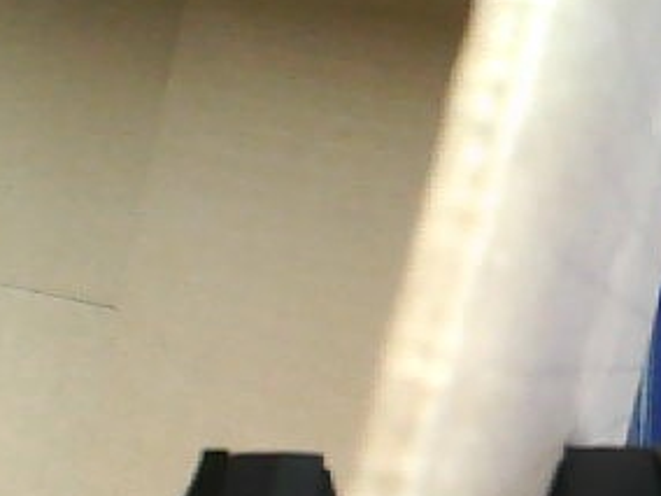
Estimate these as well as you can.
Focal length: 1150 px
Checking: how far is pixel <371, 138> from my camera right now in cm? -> 32.4cm
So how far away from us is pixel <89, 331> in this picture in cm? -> 34.0cm
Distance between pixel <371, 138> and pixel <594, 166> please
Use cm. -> 24.2cm
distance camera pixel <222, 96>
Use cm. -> 33.8cm
